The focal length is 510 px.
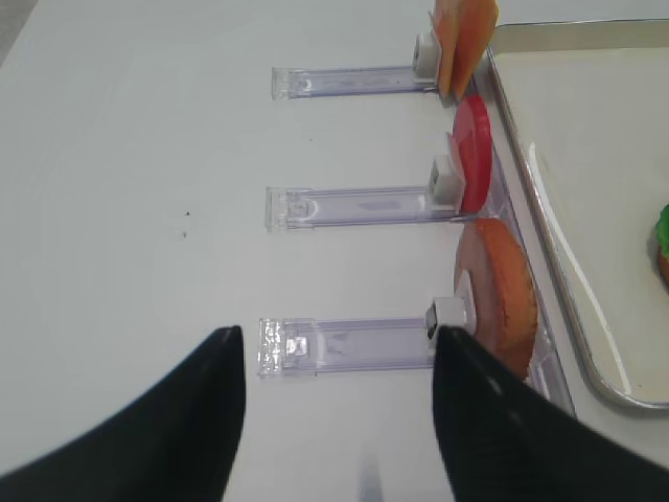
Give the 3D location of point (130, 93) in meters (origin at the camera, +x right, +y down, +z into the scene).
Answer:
(-0.194, -0.126, 0.485)

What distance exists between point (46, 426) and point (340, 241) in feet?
0.719

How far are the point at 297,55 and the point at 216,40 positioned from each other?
8.9cm

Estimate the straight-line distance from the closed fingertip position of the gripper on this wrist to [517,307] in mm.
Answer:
149

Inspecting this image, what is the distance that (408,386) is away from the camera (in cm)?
31.6

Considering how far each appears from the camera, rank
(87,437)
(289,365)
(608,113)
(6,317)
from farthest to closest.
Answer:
1. (608,113)
2. (6,317)
3. (289,365)
4. (87,437)

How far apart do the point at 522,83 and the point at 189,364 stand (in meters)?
0.461

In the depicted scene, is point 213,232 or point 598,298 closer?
point 598,298

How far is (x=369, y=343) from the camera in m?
0.333

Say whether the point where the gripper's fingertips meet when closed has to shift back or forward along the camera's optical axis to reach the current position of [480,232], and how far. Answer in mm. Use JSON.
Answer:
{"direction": "forward", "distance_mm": 153}

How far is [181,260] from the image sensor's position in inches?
14.75

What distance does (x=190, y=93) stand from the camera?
483 mm

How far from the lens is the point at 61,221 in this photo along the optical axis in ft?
1.307

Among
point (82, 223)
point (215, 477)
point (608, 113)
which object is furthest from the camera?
point (608, 113)

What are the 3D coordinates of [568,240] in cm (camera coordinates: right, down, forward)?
(17.0, 0.9, 37.7)

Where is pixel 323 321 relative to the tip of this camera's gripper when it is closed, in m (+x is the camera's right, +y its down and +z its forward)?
(-0.009, 0.035, 0.222)

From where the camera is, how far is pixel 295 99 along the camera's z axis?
0.474 meters

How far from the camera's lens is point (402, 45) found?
0.515m

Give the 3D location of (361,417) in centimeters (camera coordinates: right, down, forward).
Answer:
(1.5, 11.3, 30.6)

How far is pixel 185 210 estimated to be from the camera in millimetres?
402

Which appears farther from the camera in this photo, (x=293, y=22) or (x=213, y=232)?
(x=293, y=22)

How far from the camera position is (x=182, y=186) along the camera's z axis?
0.416m

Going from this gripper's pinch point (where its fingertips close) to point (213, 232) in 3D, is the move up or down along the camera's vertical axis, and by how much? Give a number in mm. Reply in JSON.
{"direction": "up", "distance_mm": 24}

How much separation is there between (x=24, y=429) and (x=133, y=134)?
0.818ft

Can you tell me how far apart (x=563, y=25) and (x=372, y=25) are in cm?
18.5

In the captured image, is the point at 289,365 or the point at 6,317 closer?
the point at 289,365

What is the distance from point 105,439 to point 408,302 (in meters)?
0.290
